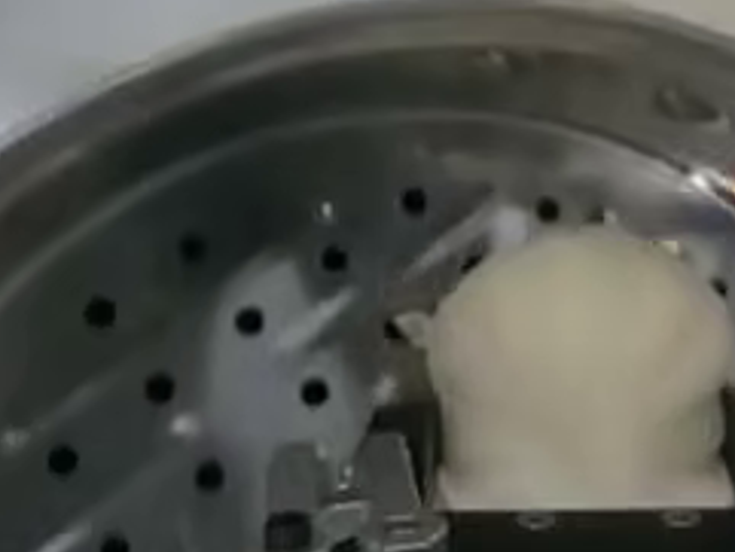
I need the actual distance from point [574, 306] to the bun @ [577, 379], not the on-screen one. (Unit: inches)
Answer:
Estimated: 0.6in.
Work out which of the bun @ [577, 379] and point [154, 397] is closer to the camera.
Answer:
The bun @ [577, 379] is the nearer one.
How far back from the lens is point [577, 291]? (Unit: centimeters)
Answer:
Point [577, 291] sits about 21.6cm away.
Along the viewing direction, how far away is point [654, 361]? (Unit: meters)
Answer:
It's 0.210m away.
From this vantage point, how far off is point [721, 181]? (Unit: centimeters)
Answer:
About 24.9cm.
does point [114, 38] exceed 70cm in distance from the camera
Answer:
no
